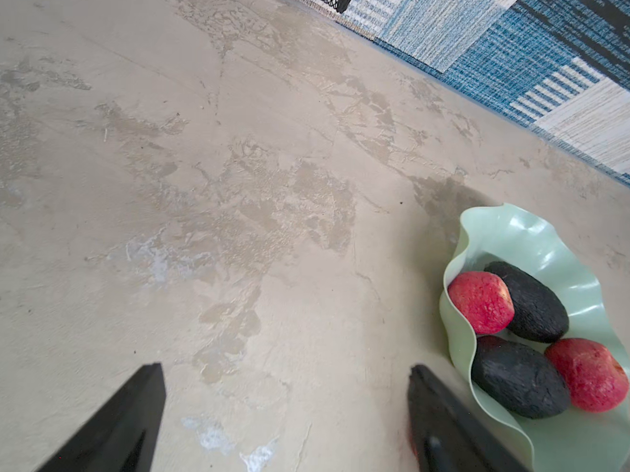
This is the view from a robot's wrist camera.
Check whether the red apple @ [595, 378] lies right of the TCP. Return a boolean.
True

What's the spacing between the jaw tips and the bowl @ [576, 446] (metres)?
0.345

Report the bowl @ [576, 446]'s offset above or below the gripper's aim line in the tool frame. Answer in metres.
0.212 down

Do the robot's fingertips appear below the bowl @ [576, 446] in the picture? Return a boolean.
False

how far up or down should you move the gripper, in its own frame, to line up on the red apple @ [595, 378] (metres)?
0.173 down

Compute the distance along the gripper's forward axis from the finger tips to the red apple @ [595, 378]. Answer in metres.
0.124

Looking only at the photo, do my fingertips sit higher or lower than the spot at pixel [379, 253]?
Lower

